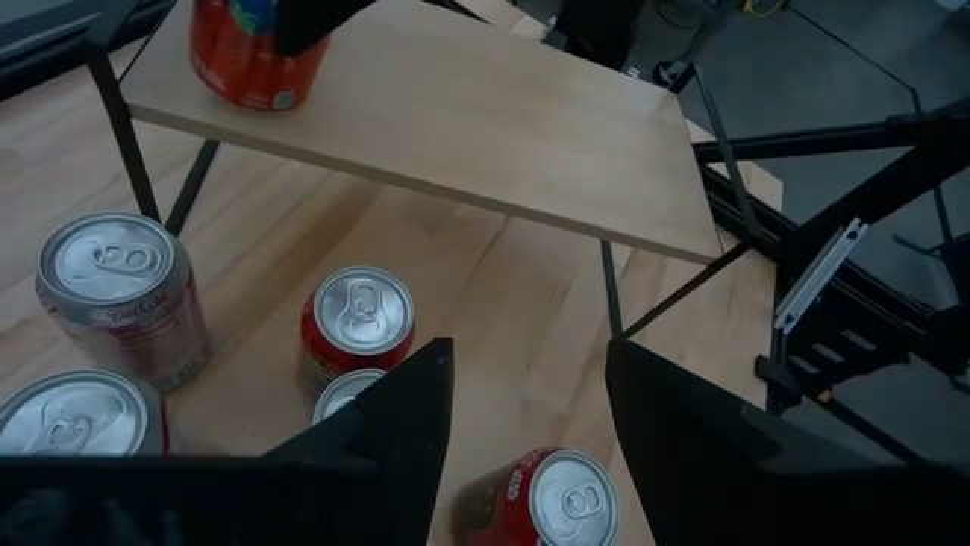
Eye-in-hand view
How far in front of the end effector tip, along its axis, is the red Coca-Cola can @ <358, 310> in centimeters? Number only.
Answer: 15.0
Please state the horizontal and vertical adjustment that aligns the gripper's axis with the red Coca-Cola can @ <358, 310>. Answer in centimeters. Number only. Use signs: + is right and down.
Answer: (-8.2, 5.3)
